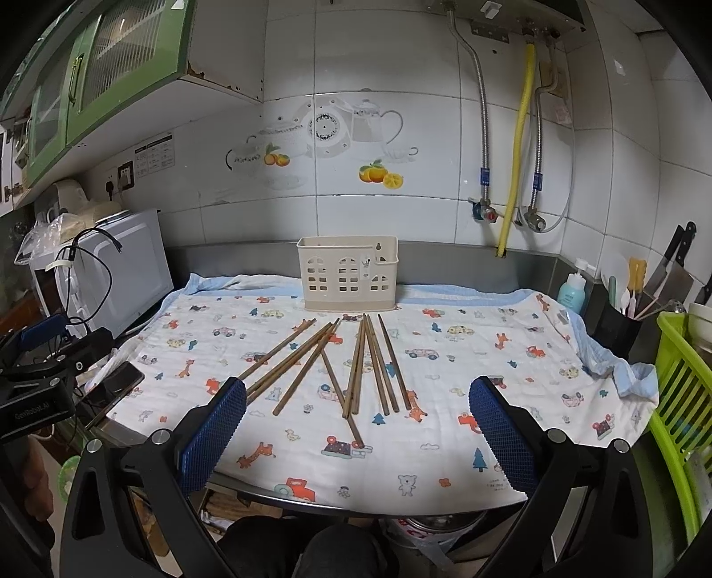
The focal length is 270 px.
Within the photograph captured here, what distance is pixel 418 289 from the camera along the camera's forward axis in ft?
2.103

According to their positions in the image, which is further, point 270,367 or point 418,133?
point 418,133

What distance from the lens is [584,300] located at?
0.454 meters

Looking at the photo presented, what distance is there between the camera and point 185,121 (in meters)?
0.488

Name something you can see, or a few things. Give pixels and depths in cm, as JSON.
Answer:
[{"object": "cartoon-print cloth", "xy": [489, 346], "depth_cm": 45.2}, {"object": "cream utensil caddy", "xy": [347, 275], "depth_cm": 53.0}]

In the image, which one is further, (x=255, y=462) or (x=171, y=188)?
(x=171, y=188)

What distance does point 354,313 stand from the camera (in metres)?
0.560

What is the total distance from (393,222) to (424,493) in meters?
0.549

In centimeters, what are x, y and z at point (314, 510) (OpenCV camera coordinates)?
(-4.4, 22.3, 22.9)

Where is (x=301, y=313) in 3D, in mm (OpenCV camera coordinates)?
(-112, 23, 564)

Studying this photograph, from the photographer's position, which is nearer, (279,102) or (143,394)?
(143,394)

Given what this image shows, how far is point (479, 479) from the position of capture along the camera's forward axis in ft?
0.778

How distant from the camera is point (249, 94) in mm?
424

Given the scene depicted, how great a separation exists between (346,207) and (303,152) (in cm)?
16.8

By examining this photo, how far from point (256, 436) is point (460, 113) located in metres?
0.717

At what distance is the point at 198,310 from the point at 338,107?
569 millimetres

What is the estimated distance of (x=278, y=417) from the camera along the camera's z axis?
0.331 metres

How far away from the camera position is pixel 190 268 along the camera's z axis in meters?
0.684
